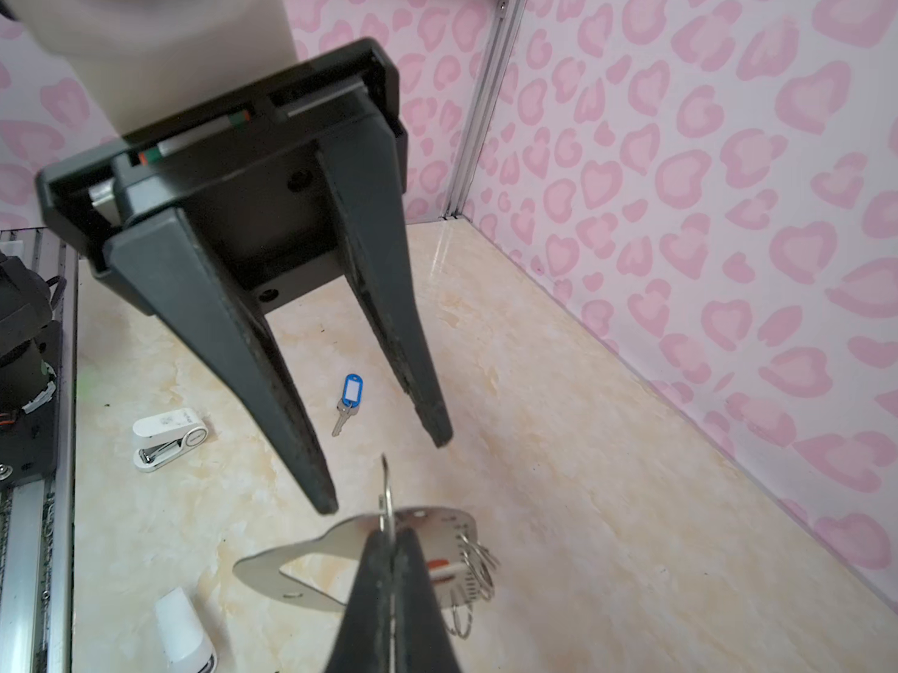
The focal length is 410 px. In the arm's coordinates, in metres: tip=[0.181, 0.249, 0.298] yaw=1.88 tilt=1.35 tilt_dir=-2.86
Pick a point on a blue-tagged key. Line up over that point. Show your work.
Blue-tagged key: at (351, 395)
Spot straight below the gripper: below the picture
Gap right in the picture ≈ 0.005 m
Gap up in the picture ≈ 0.284 m
Picture right, in the arm's axes = (cos(yaw), sin(yaw)) = (cos(1.88), sin(1.88)) = (-0.304, 0.953)
Picture up, in the arm's axes = (-sin(yaw), cos(yaw)) = (-0.953, -0.304)
Move = gap right × picture right + gap up × picture up = 0.005 × (-0.304, 0.953) + 0.284 × (-0.953, -0.304) = (-0.272, -0.082) m
Goal = tip + move = (0.181, 0.249) + (-0.272, -0.082) = (-0.091, 0.167) m
Distance to move = √((-0.272)² + (-0.082)²) = 0.284 m
Already lined up (within 0.02 m)? 0.284 ≥ 0.02, so no
